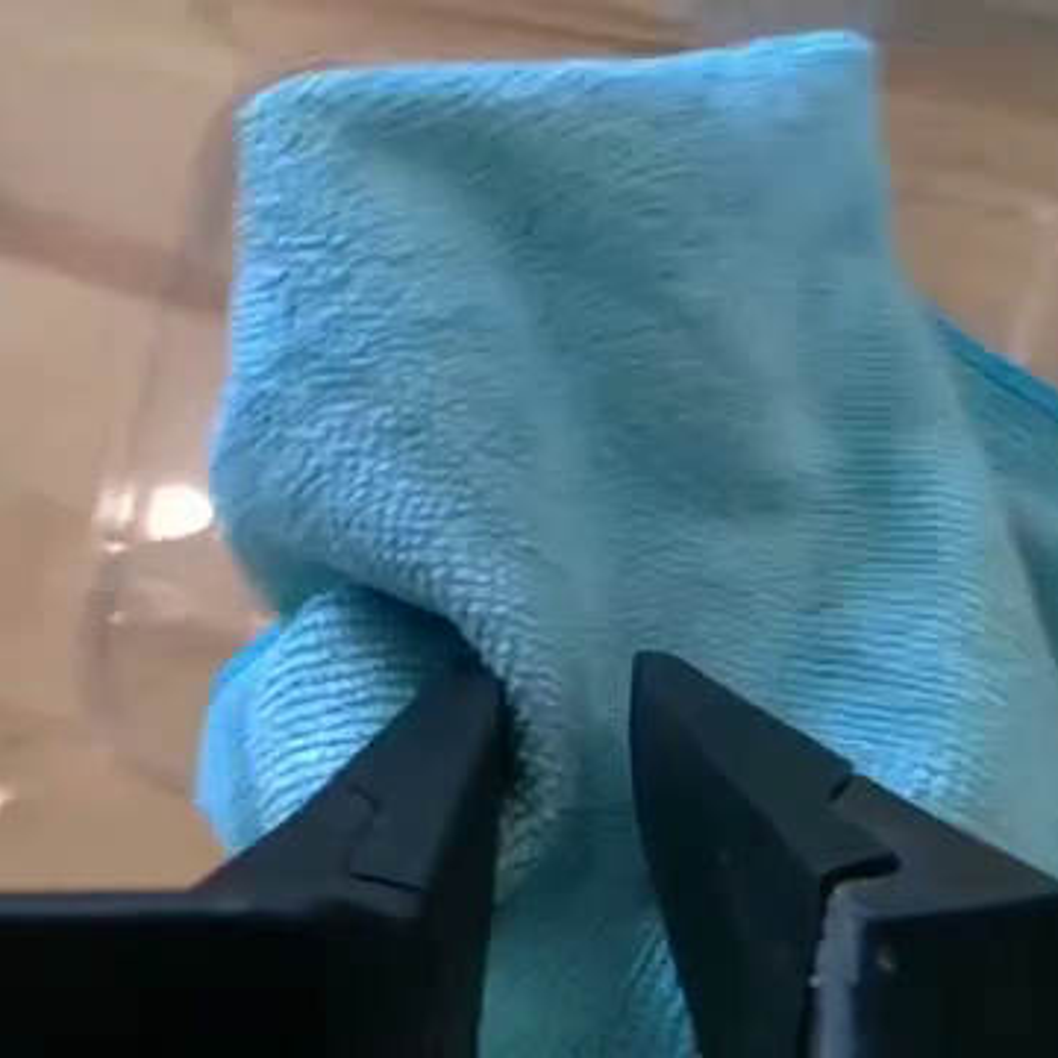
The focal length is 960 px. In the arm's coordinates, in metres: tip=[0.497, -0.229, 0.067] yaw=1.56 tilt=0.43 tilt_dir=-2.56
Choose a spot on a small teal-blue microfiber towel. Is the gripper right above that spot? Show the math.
Small teal-blue microfiber towel: at (621, 430)
Where the gripper would land: (576, 694)
Gap right in the image ~ 0.004 m
Gap up in the image ~ 0.031 m
Image right, in the arm's axes = (cos(yaw), sin(yaw)) = (cos(1.56), sin(1.56)) = (0.011, 1.000)
Image up, in the arm's axes = (-sin(yaw), cos(yaw)) = (-1.000, 0.011)
Move = gap right * image right + gap up * image up = 0.004 * (0.011, 1.000) + 0.031 * (-1.000, 0.011) = (-0.031, 0.004) m
Target = tip + move = (0.497, -0.229) + (-0.031, 0.004) = (0.466, -0.225) m
Length of the move = sqrt((-0.031)**2 + 0.004**2) = 0.031 m
Lined up (within 0.02 m)? 0.031 >= 0.02, so no
